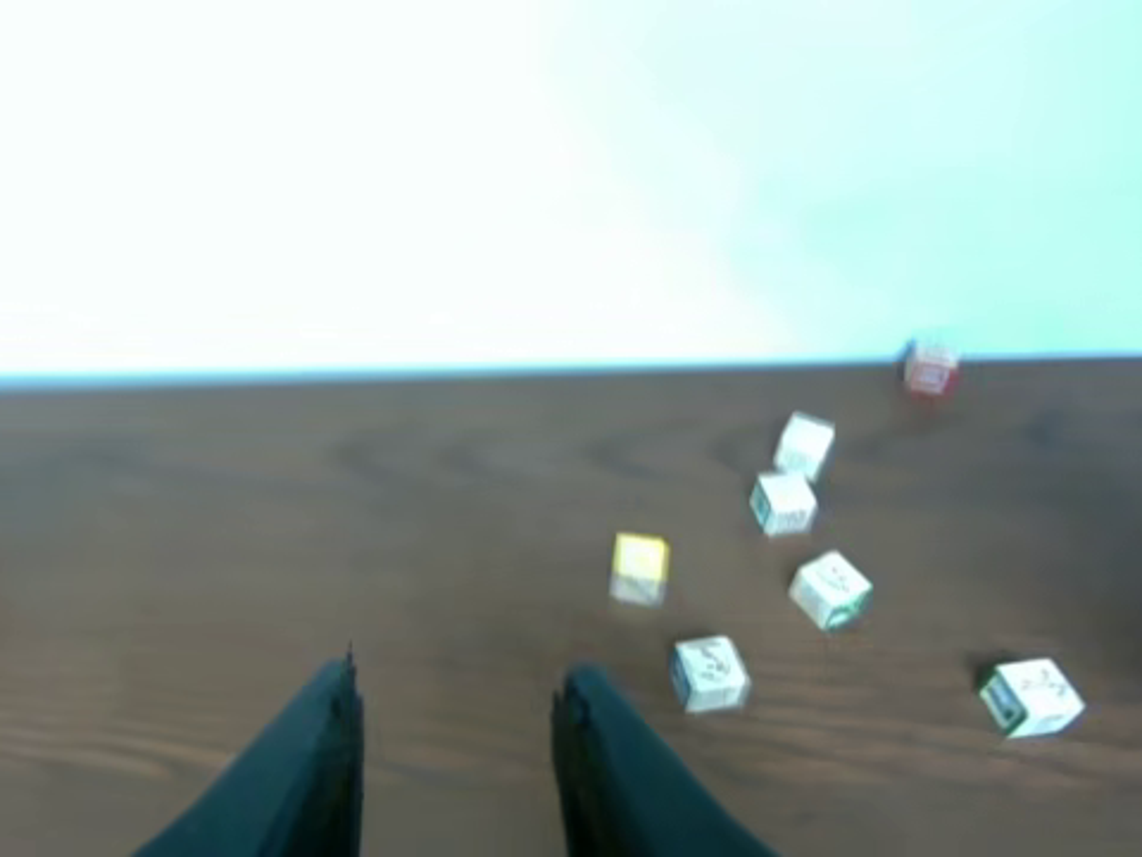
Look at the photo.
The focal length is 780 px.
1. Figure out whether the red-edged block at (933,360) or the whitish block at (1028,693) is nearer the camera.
whitish block
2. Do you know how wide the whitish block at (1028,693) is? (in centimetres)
4.2
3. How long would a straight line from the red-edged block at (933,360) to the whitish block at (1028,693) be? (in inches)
11.3
